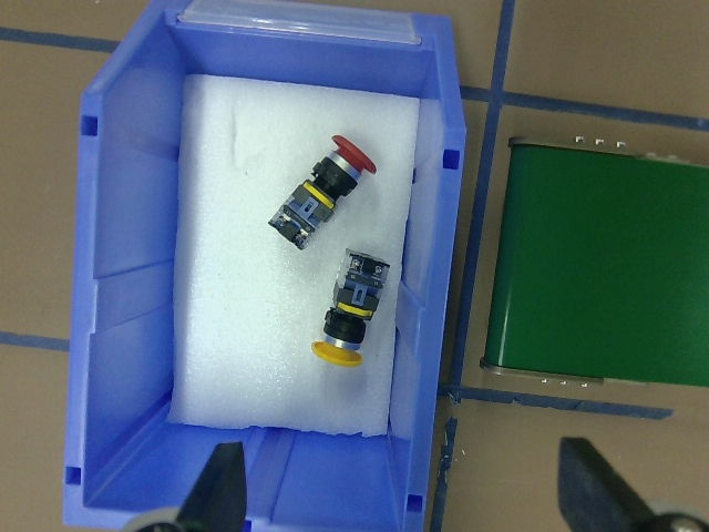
Pixel (x=331, y=447) is at a depth of 37.9 centimeters.
For pixel (x=390, y=21) versus pixel (x=37, y=456), closer to the camera is pixel (x=390, y=21).
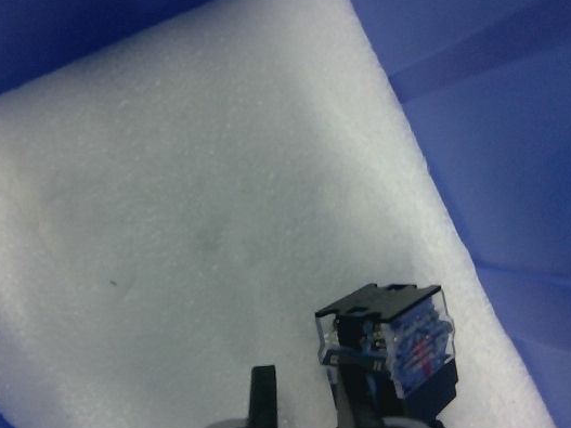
Pixel (x=436, y=403) is at a depth of 15.0 centimeters.
For pixel (x=282, y=8) versus pixel (x=388, y=319), closer to the camera is pixel (x=388, y=319).
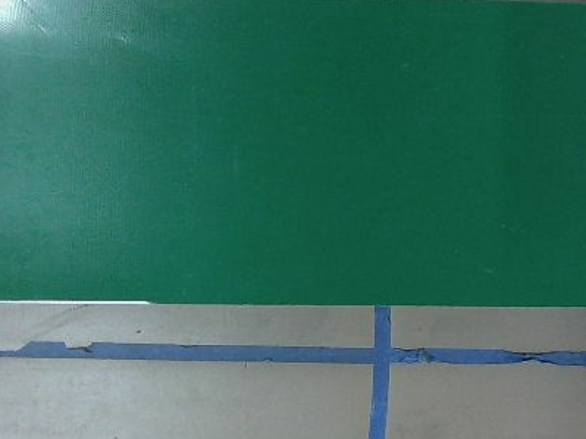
Pixel (x=8, y=245) is at a depth of 34.8 centimeters.
For pixel (x=388, y=229) versus pixel (x=31, y=426), closer to the camera is pixel (x=388, y=229).
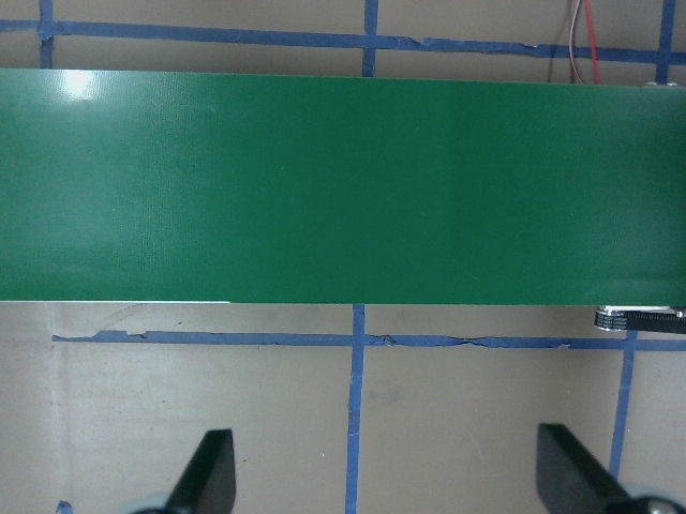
Pixel (x=55, y=448) is at a depth of 42.5 centimeters.
